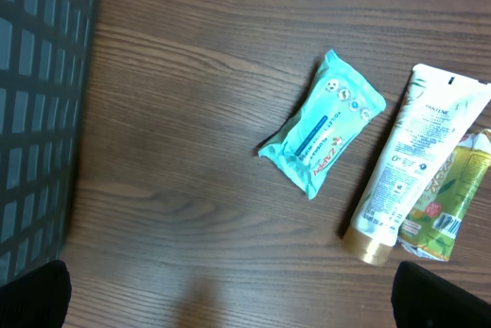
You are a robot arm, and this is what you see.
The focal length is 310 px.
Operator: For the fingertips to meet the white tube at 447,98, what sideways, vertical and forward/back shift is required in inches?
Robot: 8.8 inches to the right, 0.1 inches up and 9.4 inches forward.
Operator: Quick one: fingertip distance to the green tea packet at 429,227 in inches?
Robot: approx 11.5 inches
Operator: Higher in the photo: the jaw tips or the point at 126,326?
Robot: In the photo, the jaw tips appear higher than the point at 126,326.
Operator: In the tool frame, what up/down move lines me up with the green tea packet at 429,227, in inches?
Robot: Move 4.4 inches down.
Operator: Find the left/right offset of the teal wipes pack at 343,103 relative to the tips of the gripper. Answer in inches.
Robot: About 4.6 inches to the right.
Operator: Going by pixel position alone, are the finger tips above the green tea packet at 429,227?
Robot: No.
